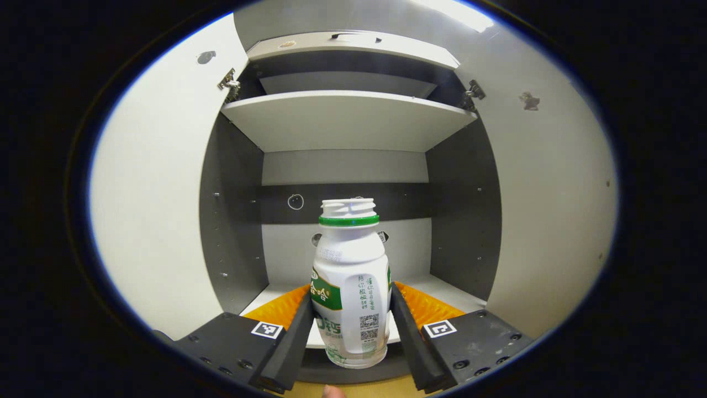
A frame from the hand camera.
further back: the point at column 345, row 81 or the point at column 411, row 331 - The point at column 345, row 81.
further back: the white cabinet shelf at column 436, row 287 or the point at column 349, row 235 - The white cabinet shelf at column 436, row 287.
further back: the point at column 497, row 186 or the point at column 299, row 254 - The point at column 299, row 254.
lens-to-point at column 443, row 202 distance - 43.9 centimeters.
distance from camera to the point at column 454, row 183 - 38.5 centimeters.
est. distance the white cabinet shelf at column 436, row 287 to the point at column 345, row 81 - 66.5 centimeters.
